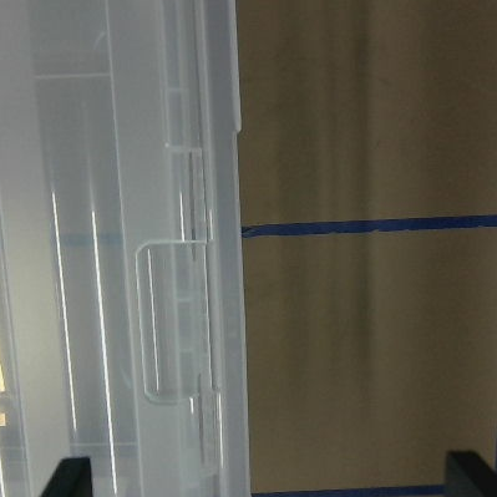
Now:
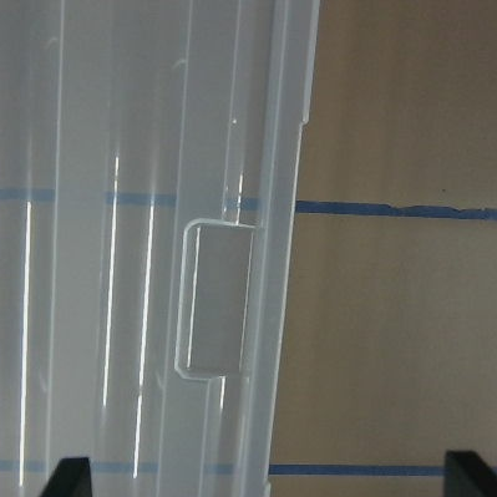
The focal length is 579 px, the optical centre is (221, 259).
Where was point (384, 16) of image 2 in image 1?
out of view
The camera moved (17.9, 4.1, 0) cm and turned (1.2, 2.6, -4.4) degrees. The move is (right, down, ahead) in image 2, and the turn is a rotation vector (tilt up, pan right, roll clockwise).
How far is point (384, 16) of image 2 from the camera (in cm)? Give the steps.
Match in image 1: out of view, so can't triangulate
Estimated depth ≈ 46.5 cm
